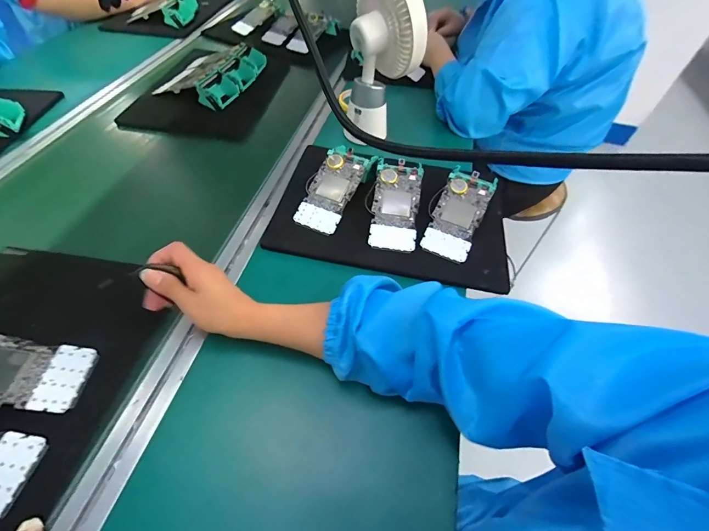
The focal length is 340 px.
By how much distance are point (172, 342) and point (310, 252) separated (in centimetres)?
20.0

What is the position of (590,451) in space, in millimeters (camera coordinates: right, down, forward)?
(123, 97, 177)

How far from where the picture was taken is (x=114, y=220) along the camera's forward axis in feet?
1.84

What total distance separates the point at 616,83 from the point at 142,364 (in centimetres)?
103.4

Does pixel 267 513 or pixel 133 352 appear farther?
pixel 133 352

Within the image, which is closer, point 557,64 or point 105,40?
point 557,64

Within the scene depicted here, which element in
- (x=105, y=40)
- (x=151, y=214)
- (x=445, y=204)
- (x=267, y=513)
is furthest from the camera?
(x=105, y=40)

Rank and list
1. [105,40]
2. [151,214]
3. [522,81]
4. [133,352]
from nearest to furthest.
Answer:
[133,352], [151,214], [522,81], [105,40]

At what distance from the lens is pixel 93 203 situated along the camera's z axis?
0.56 meters

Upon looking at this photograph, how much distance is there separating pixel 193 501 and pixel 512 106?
2.628 ft

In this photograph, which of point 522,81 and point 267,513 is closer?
point 267,513

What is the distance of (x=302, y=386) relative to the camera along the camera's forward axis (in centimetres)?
39.3

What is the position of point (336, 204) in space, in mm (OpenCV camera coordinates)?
(-27, -90, 507)

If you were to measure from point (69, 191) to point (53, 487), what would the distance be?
0.45 metres

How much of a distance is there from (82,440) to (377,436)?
0.29 meters

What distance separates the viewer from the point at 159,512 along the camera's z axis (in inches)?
12.18

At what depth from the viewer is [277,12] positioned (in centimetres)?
97.6

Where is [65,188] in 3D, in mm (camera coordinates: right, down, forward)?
(-468, -125, 552)

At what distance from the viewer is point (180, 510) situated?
0.32 metres

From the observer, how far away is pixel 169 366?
0.38 m

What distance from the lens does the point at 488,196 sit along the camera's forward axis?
19.95 inches

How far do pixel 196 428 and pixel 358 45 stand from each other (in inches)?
22.48

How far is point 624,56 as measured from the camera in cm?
71.8
